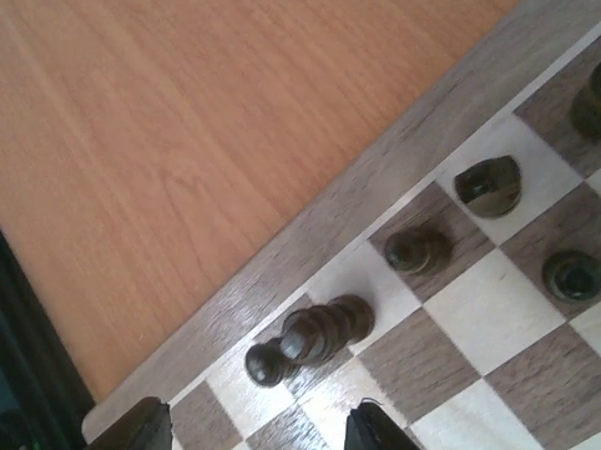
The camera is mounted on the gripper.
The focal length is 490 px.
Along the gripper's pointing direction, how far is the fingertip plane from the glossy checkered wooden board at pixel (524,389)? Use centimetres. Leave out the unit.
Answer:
4.9
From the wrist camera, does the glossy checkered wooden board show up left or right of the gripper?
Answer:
right
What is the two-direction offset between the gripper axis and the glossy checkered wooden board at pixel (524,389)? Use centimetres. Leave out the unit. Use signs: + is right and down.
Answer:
(8.2, 3.2)
